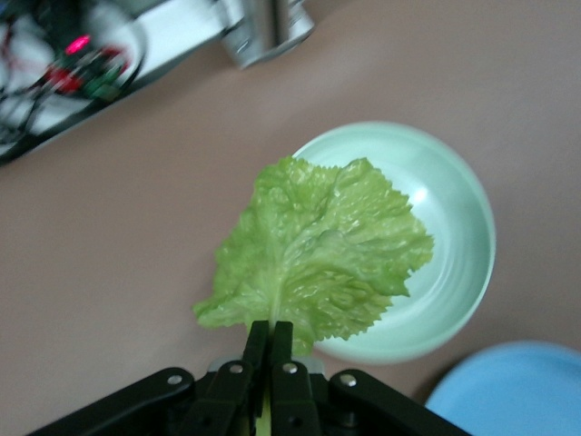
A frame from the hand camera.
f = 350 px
Can you tell if the spot at pixel (93, 25) is more than 10 inches away from the camera? Return a boolean.
True
how far the spot at pixel (487, 68) from the spot at pixel (93, 25)
Measure in inches. Tell me briefly.
Estimated: 15.4 inches.
farther from camera: the spot at pixel (370, 334) than the spot at pixel (487, 68)? Return a boolean.
False
